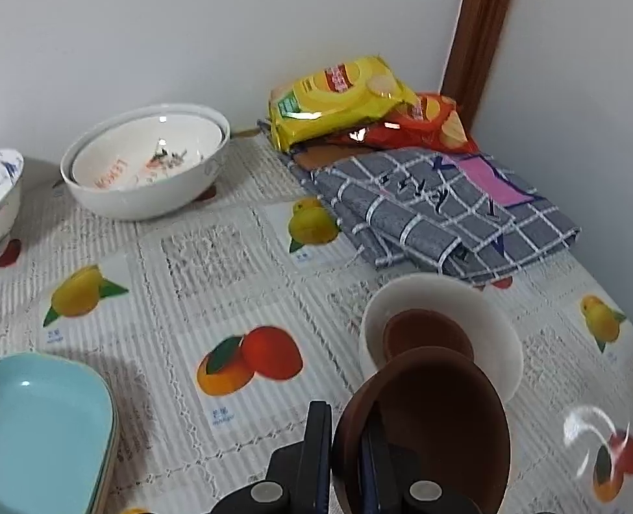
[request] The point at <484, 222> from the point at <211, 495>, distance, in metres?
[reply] Estimated: 0.373 metres.
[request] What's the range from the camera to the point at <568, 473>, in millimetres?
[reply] About 245 millimetres from the camera.
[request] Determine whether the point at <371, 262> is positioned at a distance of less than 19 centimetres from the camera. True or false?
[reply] false
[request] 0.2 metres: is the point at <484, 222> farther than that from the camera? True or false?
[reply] true
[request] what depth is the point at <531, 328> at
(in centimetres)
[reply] 35.1 centimetres.
